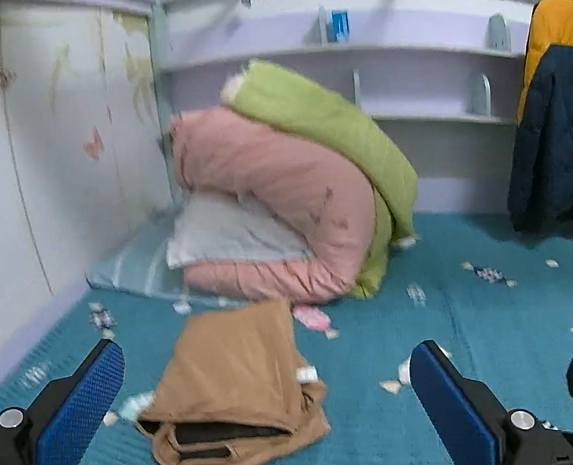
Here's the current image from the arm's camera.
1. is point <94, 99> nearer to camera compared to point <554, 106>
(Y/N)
N.
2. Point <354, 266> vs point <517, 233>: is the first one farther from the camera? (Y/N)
N.
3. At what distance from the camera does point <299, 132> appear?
846 millimetres.
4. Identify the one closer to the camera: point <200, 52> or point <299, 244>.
Point <299, 244>.
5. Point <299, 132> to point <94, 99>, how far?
642 millimetres.
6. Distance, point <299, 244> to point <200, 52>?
913 millimetres.
